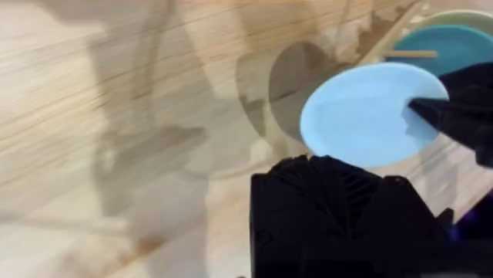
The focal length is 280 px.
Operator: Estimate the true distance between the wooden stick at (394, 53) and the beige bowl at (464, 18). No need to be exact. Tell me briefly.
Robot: They're about 0.07 m apart.
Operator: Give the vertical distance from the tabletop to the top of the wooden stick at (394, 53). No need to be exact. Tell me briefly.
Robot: Its top is 0.07 m up.
